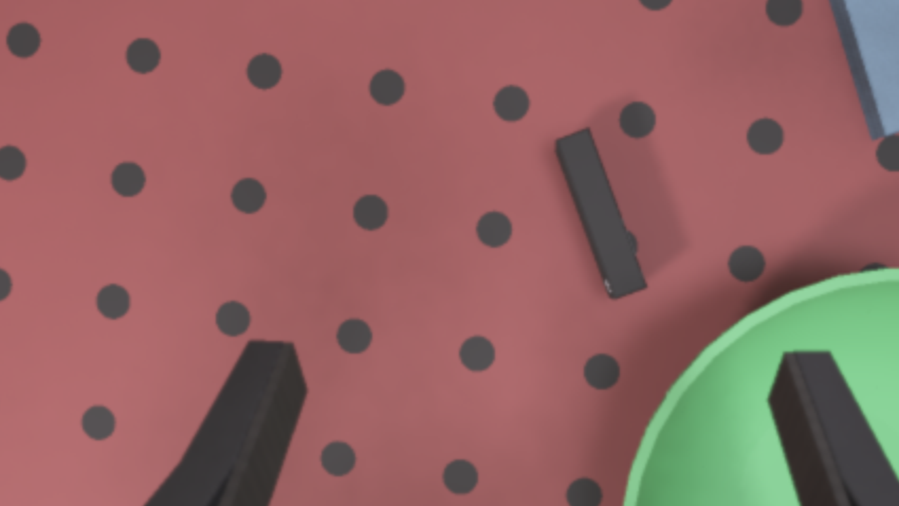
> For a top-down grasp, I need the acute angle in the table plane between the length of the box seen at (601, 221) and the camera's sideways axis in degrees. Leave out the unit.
70
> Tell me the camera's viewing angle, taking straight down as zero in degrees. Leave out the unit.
8
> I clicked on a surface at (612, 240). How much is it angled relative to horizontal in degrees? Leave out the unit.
0
